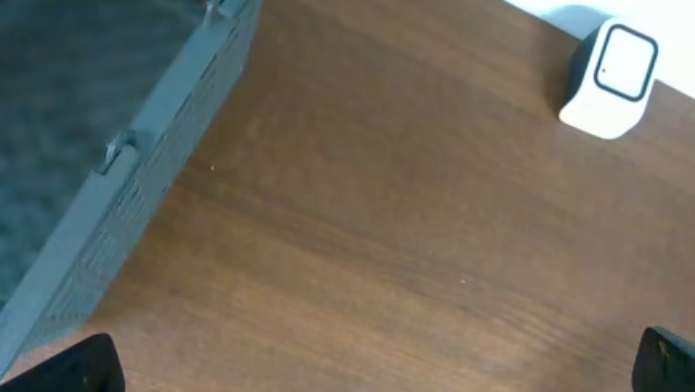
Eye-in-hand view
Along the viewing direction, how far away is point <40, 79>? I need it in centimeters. ~53.1 cm
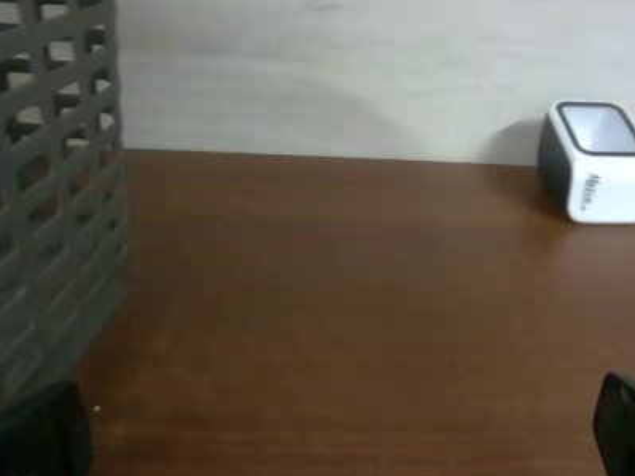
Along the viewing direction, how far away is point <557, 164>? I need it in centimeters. ~52.2 cm
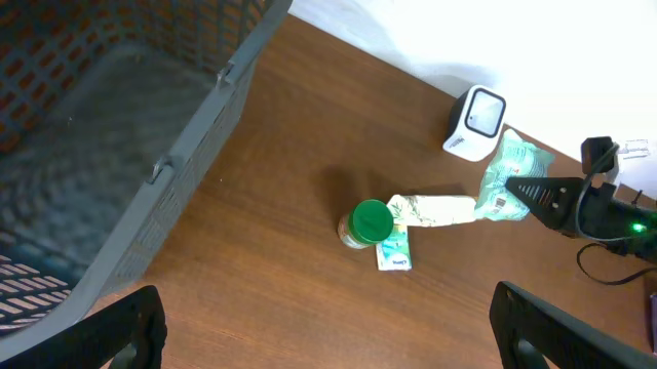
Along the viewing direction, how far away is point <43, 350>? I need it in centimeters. ~6.3 cm
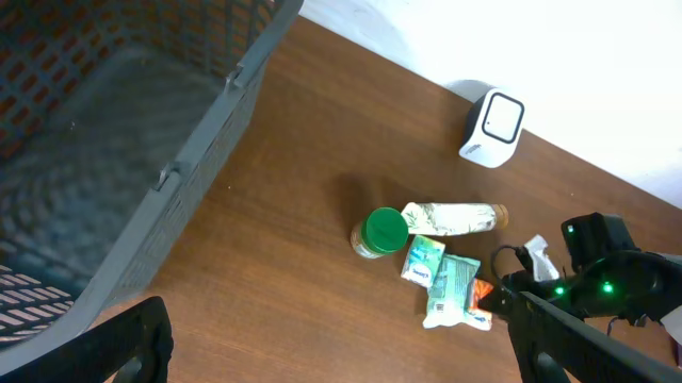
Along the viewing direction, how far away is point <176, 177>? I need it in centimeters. ~25.9 cm
